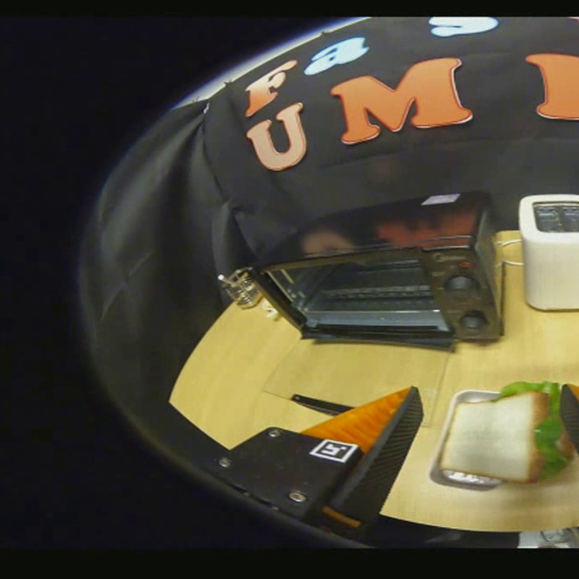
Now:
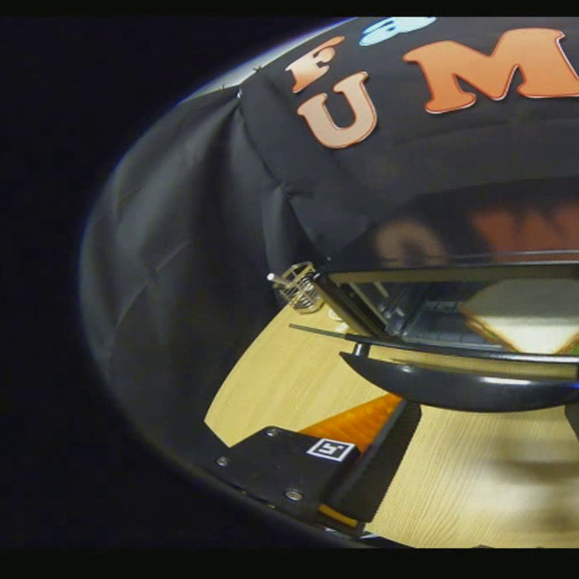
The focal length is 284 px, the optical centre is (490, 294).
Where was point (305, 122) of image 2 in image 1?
[252, 145]
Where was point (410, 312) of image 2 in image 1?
[309, 294]
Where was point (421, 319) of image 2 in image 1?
[319, 301]
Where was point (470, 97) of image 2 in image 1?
[375, 129]
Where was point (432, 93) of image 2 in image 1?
[347, 125]
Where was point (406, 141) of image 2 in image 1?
[327, 166]
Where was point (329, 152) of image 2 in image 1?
[269, 173]
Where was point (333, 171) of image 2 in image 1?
[272, 190]
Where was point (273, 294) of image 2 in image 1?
[219, 294]
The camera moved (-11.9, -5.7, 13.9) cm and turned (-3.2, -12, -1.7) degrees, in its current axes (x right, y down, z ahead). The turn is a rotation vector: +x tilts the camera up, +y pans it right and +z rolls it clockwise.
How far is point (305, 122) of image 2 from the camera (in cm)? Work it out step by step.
In image 1: (252, 145)
Lens distortion: too large to triangulate
Depth by eye ≈ 55.7 cm
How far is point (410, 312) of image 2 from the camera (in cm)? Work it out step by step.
In image 1: (309, 294)
Lens distortion: too large to triangulate
Depth by eye ≈ 36.2 cm
